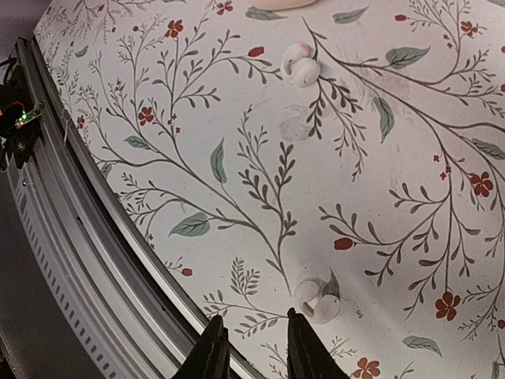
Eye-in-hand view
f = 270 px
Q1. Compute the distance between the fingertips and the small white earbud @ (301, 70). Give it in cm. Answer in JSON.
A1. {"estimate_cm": 12.8}

